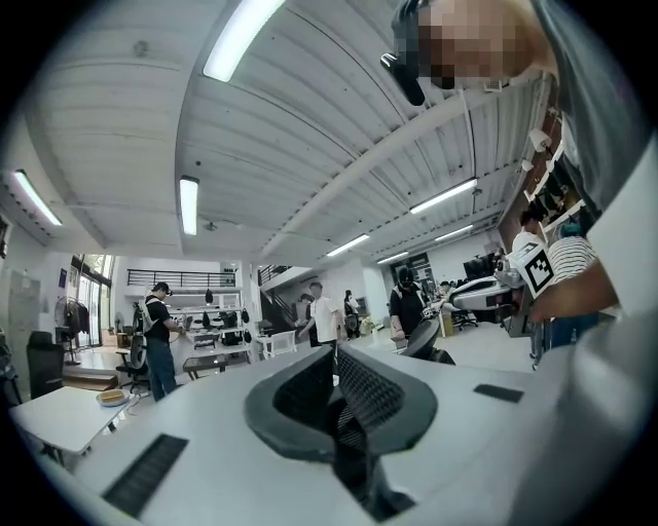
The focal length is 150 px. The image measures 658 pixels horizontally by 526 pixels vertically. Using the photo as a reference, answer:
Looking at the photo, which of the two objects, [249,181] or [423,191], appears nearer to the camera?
[249,181]

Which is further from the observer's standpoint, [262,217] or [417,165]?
[262,217]

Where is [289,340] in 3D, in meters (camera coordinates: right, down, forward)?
(-0.772, 1.406, 2.699)

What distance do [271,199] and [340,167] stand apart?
3.691 ft

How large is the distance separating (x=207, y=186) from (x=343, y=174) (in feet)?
5.959

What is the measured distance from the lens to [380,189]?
234.8 cm

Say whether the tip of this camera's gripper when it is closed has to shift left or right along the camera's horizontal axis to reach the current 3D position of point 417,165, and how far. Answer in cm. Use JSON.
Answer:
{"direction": "right", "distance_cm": 127.6}

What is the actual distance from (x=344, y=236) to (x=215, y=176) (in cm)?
311.7

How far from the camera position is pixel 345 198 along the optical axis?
2483 millimetres

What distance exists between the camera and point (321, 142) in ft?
4.643

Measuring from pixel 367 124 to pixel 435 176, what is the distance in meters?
1.581

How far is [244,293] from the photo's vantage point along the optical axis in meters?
3.291

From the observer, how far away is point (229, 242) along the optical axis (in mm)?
3153

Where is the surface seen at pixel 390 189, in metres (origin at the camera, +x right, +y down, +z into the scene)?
(1.002, -1.290, 2.340)

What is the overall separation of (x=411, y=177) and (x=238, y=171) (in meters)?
2.489

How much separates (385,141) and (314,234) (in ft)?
8.293

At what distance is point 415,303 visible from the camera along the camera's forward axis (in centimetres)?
162.6

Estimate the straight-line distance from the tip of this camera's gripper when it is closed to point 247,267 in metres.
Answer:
3.999

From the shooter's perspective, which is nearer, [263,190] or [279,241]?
[263,190]

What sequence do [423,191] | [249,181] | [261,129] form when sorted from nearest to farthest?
[261,129]
[249,181]
[423,191]

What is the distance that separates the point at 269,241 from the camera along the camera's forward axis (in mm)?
3467

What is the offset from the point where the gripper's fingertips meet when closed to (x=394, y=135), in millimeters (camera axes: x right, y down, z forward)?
(688, -1487, 1202)

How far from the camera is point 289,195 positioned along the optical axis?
2180 millimetres

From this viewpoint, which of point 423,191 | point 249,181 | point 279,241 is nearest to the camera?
point 249,181

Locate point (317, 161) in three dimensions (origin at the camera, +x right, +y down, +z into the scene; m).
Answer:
(-0.161, -1.280, 1.673)

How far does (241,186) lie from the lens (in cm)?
176.9
